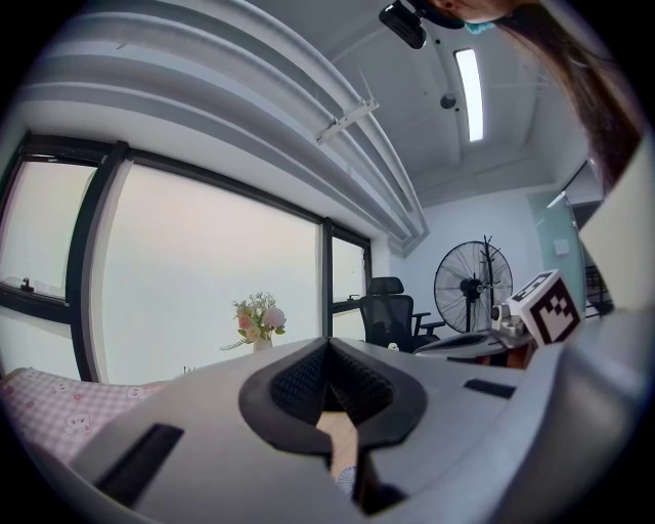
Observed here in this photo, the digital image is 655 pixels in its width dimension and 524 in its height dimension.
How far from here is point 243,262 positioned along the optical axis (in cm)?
95.9

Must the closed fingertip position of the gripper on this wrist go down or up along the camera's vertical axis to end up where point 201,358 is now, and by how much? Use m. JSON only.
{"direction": "down", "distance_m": 0.519}

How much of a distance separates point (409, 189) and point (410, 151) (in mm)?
1599

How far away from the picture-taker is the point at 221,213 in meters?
0.874

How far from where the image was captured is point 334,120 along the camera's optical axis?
71.8cm

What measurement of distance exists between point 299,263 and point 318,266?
0.225m

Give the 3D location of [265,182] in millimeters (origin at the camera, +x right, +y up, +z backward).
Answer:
(-425, 544, -953)

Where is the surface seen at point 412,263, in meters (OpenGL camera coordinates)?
(1.574, -0.034, -2.634)

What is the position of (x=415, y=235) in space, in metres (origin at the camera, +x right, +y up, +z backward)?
(1.631, 0.483, -2.637)

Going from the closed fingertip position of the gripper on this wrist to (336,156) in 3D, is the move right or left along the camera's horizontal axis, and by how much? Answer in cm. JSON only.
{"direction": "right", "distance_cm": 5.6}

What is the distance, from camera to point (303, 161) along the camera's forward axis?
3.264 feet

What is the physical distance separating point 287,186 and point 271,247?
0.460 m

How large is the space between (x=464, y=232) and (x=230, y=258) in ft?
10.564

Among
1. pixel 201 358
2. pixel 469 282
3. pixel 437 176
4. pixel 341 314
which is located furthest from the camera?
pixel 437 176

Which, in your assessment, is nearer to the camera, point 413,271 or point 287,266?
point 287,266

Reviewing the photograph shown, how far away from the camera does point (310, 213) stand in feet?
4.614

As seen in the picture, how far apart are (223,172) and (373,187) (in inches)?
48.23

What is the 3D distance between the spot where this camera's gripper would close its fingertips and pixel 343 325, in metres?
1.652

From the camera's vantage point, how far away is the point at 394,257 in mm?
2352

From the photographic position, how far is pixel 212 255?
0.814 m

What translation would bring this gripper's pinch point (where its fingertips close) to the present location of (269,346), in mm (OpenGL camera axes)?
(-203, -233, -355)

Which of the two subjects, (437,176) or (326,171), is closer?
(326,171)

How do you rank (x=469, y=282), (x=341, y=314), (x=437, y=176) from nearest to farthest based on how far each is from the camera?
(x=469, y=282) < (x=341, y=314) < (x=437, y=176)

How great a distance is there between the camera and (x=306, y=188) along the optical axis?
1.040 m

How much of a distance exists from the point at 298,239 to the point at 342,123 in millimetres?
941

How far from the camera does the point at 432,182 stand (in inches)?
98.83

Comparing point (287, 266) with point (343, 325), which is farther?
point (343, 325)
